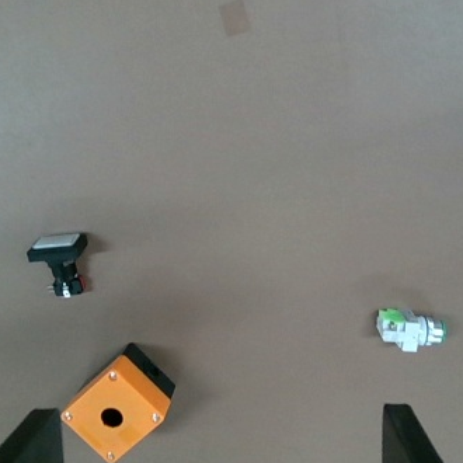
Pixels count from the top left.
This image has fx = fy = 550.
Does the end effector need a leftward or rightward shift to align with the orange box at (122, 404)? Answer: left
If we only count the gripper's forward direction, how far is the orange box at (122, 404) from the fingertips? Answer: 13.4 in
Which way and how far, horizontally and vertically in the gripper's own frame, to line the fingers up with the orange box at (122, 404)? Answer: 4.8 in to the left, 5.9 in down
